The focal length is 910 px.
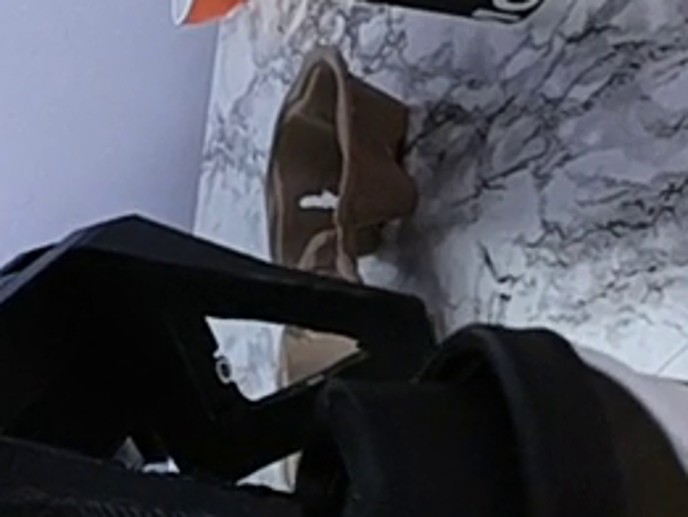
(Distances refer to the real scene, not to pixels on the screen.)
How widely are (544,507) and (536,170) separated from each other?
0.819 ft

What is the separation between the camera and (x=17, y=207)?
0.823 metres

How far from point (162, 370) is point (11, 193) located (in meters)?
0.685

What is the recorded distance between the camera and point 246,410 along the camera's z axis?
0.656 feet

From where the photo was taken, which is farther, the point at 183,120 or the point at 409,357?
the point at 183,120

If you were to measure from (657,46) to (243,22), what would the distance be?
547 millimetres

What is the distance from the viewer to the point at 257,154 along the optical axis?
66.7 cm

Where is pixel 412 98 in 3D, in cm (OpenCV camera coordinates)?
(3.2, -7.5, 42.4)

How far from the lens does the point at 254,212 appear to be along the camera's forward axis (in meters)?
0.649

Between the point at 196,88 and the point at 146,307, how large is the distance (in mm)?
729

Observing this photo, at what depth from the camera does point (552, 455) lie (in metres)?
0.085

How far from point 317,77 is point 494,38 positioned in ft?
0.329

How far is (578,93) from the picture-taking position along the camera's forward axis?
30.0 cm

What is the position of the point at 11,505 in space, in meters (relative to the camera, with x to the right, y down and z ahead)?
(-0.048, 0.035, 0.122)

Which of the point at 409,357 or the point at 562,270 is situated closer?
the point at 409,357

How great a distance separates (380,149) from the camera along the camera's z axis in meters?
0.405

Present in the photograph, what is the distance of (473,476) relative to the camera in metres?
0.088

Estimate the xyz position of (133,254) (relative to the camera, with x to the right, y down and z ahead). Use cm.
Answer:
(-4.4, -0.1, 18.8)

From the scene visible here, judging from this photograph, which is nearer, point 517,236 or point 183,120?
point 517,236

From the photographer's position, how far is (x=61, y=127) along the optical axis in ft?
2.758

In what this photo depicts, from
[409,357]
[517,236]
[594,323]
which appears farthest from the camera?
[517,236]

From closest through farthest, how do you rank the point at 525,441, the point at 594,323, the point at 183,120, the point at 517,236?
the point at 525,441 → the point at 594,323 → the point at 517,236 → the point at 183,120

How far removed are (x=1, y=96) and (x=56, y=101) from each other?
0.055 meters
